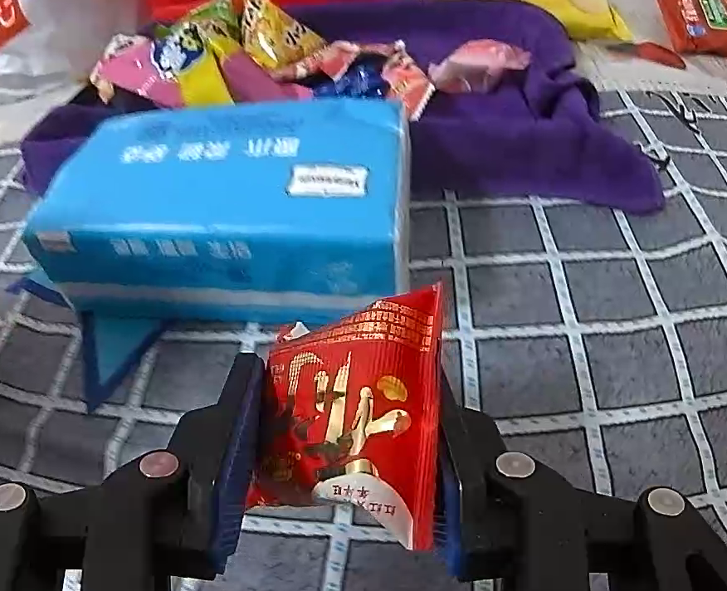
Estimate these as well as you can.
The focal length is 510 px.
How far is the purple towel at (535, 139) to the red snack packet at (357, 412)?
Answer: Roughly 176 mm.
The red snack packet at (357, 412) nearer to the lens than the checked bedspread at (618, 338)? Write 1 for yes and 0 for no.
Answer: 1
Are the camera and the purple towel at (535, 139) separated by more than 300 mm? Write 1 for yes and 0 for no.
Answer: 0
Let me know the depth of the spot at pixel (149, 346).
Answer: Roughly 201 mm.
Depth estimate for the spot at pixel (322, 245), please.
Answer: Roughly 161 mm.
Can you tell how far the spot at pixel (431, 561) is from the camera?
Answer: Roughly 137 mm.
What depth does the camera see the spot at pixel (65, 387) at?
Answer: Roughly 189 mm.
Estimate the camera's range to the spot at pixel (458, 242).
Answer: Roughly 225 mm.
